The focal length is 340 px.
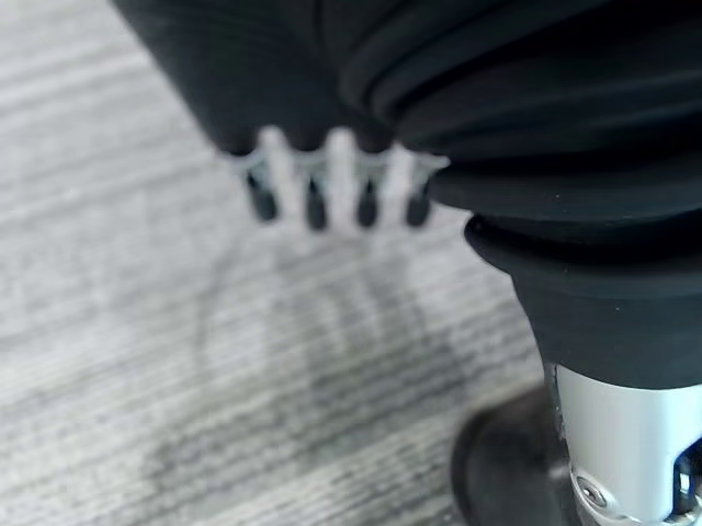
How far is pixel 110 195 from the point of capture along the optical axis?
11.73 inches

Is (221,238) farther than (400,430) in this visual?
Yes

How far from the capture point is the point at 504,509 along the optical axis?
18.0 centimetres

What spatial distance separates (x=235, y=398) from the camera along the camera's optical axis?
0.757ft

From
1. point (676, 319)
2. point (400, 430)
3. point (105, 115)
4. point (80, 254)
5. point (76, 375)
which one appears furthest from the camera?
point (105, 115)

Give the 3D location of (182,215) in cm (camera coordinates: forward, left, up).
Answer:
(28.7, 14.7, 5.6)

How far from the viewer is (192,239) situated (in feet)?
0.913

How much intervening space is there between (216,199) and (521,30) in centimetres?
28.4

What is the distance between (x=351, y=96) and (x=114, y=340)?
26.0cm

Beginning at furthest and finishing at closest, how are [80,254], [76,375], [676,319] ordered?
[80,254], [76,375], [676,319]

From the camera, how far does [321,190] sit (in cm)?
15.0

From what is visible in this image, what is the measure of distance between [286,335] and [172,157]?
0.661 feet

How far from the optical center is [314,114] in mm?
91

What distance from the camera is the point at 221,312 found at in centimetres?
25.4

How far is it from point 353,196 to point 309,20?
0.220 metres

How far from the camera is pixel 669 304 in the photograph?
0.063 m

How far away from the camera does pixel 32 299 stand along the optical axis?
0.867ft

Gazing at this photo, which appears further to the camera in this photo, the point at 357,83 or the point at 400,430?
the point at 400,430

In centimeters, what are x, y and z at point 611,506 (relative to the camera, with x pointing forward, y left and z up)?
(9.4, -7.0, -6.2)

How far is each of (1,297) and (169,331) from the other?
0.145 meters

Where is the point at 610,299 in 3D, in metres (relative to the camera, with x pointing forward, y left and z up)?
(0.067, -0.049, -0.003)

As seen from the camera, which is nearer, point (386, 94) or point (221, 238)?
point (386, 94)

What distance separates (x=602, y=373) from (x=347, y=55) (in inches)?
3.41
